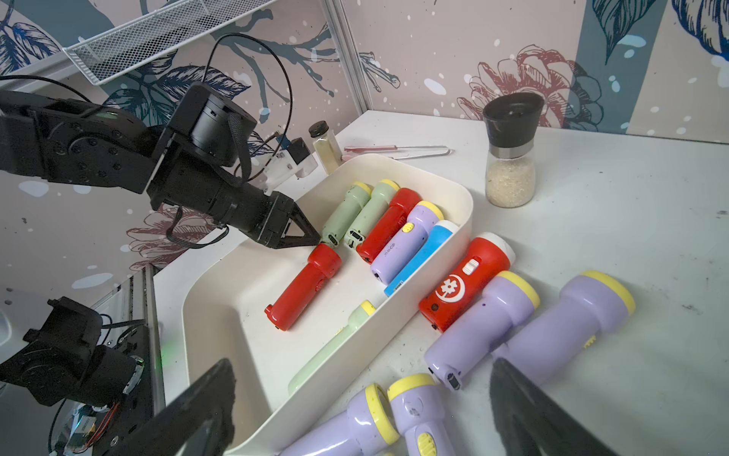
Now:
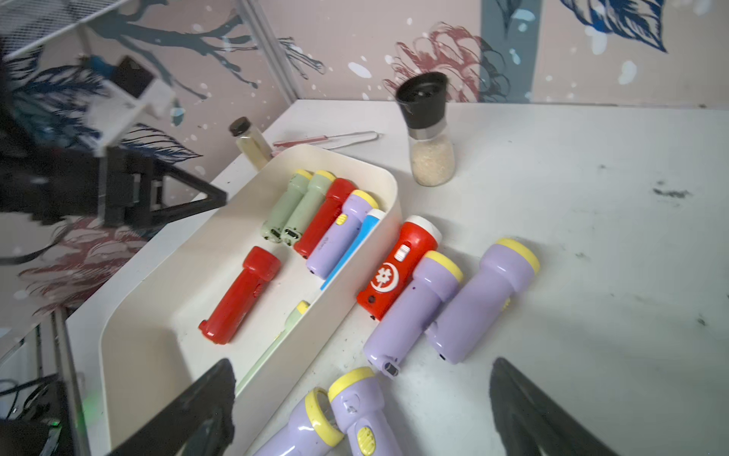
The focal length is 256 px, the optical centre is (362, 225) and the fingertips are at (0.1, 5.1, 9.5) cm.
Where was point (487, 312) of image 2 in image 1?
[567, 346]
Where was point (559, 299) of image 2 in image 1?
[658, 350]
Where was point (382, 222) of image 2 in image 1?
[455, 236]
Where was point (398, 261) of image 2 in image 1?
[465, 274]
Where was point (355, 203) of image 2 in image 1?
[422, 213]
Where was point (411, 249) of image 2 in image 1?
[481, 264]
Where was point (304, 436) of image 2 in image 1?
[362, 427]
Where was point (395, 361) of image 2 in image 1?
[458, 373]
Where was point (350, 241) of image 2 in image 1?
[416, 250]
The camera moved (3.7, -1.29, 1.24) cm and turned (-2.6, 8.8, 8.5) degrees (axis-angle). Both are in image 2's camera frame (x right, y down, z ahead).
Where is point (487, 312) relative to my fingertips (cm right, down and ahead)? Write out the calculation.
Same point in image 1: (567, 346)
Lens distortion: small
Corrected for the turn = (567, 346) rotated by (2.6, -8.8, -8.5) degrees = (519, 296)
Shift in x = 519 - 487 = 32 px
Pixels from centre = 519 - 362 = 157 px
Depth = (focal length * move right - pixels from centre * move ahead) / shift = (256 * 3.7 - 157 * 1.24) / 32 = (947.2 - 194.68) / 32 = 752.52 / 32 = 23.5 cm
Right of the camera ≈ 11.5 cm
Down from the camera ≈ 7.5 cm
From the fingertips = (right, down, depth) - fingertips = (11.5, 7.5, 23.5) - (0.1, 5.1, 9.5) = (11.4, 2.4, 14.0) cm
Between the fingers? no
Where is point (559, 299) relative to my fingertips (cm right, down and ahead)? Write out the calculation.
Same point in image 1: (658, 350)
Lens distortion: small
Corrected for the turn = (658, 350) rotated by (2.6, -8.8, -8.5) degrees = (587, 284)
Shift in x = 587 - 559 = 28 px
Pixels from centre = 587 - 362 = 225 px
Depth = (focal length * move right - pixels from centre * move ahead) / shift = (256 * 3.7 - 225 * 1.24) / 28 = (947.2 - 279) / 28 = 668.2 / 28 = 23.9 cm
Right of the camera ≈ 18.5 cm
Down from the camera ≈ 6.5 cm
From the fingertips = (right, down, depth) - fingertips = (18.5, 6.5, 23.9) - (0.1, 5.1, 9.5) = (18.4, 1.4, 14.4) cm
Between the fingers? no
